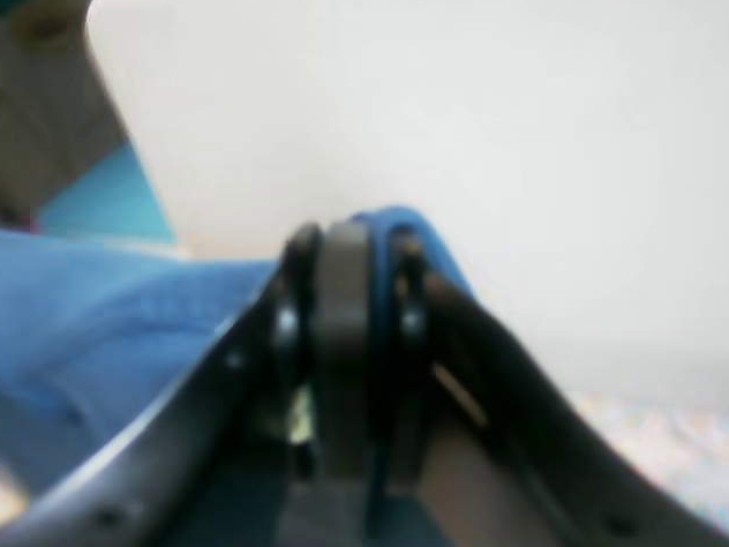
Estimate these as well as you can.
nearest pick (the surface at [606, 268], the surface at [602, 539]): the surface at [602, 539]
